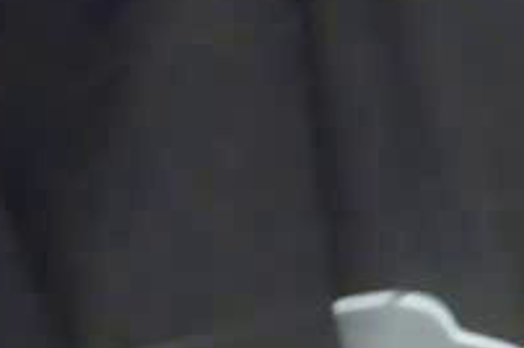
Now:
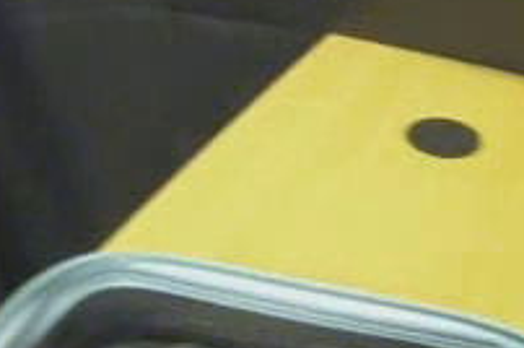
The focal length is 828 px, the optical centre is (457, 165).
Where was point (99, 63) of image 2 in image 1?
out of view
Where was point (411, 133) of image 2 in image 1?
out of view
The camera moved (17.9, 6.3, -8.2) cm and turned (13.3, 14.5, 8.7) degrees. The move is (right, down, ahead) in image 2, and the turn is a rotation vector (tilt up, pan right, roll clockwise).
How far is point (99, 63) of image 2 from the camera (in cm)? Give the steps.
In image 1: out of view, so can't triangulate
Depth ≈ 68.2 cm
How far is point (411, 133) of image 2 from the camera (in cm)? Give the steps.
In image 1: out of view, so can't triangulate
Depth ≈ 57.6 cm
